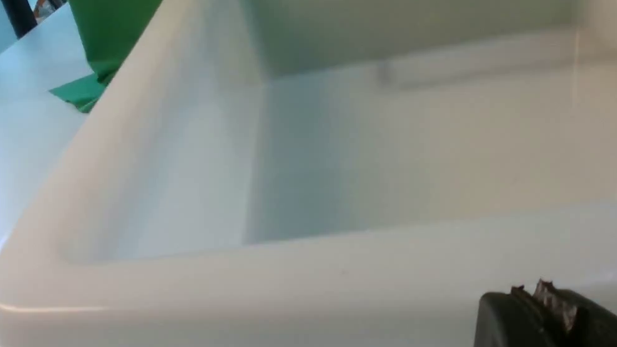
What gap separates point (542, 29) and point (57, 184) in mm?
551

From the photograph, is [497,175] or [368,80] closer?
[497,175]

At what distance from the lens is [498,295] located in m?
0.111

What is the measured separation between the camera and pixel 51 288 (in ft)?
0.479

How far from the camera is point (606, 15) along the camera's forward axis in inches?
21.84

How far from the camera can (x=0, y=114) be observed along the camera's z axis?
0.656 meters

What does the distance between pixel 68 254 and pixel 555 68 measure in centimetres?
50.4

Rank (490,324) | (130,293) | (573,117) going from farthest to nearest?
(573,117)
(130,293)
(490,324)

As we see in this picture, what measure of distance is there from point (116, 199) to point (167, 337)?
0.074 metres

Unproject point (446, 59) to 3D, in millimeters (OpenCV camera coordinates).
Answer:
(145, -119, 596)

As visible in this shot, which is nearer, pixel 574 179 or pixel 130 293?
pixel 130 293

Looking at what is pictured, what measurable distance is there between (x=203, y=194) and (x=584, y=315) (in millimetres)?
236

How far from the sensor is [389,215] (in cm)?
39.1

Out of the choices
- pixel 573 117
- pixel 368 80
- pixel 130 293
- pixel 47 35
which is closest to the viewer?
pixel 130 293

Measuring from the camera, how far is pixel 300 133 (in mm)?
510

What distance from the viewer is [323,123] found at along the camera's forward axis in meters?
0.519

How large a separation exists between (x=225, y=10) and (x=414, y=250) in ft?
1.266

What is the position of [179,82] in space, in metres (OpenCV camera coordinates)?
(-0.068, -0.048, 0.303)

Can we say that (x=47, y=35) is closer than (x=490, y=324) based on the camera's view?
No

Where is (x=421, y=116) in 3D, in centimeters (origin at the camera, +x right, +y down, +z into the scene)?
(10.0, -5.1, 50.5)

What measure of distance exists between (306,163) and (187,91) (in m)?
0.165

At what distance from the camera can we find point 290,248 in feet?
0.483

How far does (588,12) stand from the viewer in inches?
23.05
